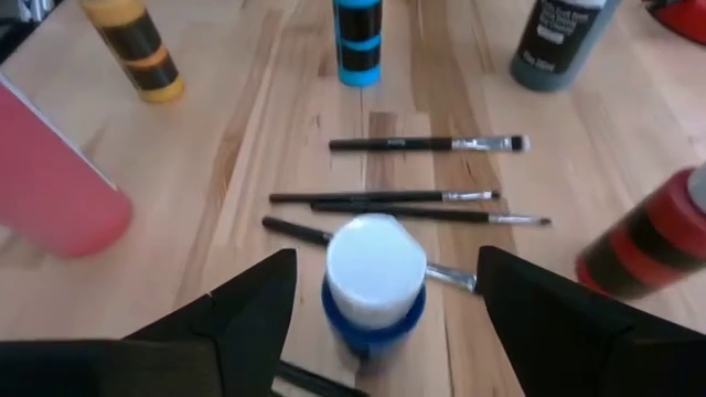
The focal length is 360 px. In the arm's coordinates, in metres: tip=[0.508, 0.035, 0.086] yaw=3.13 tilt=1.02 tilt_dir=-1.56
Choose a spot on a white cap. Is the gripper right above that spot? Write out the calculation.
White cap: at (376, 257)
Going straight down, the gripper lands at: (395, 259)
Gap right in the image: about -0.006 m
Gap up in the image: about -0.006 m
Image right, in the arm's axes = (cos(yaw), sin(yaw)) = (cos(3.13), sin(3.13)) = (-1.000, 0.012)
Image up, in the arm's axes = (-sin(yaw), cos(yaw)) = (-0.012, -1.000)
Move = gap right * image right + gap up * image up = -0.006 * (-1.000, 0.012) + (-0.006) * (-0.012, -1.000) = (0.006, 0.006) m
New position = tip + move = (0.508, 0.035) + (0.006, 0.006) = (0.514, 0.041) m
Distance to move = sqrt(0.006^2 + 0.006^2) = 0.008 m
Lined up (within 0.02 m)? 0.008 < 0.02, so yes
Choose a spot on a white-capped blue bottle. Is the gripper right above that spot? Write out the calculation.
White-capped blue bottle: at (361, 72)
Going straight down, the gripper lands at: (395, 259)
Gap right in the image: about -0.012 m
Gap up in the image: about 0.190 m
Image right, in the arm's axes = (cos(yaw), sin(yaw)) = (cos(3.13), sin(3.13)) = (-1.000, 0.012)
Image up, in the arm's axes = (-sin(yaw), cos(yaw)) = (-0.012, -1.000)
Move = gap right * image right + gap up * image up = -0.012 * (-1.000, 0.012) + 0.190 * (-0.012, -1.000) = (0.010, -0.190) m
New position = tip + move = (0.508, 0.035) + (0.010, -0.190) = (0.518, -0.155) m
Distance to move = sqrt(0.010^2 + (-0.190)^2) = 0.190 m
Lined up (within 0.02 m)? 0.190 >= 0.02, so no
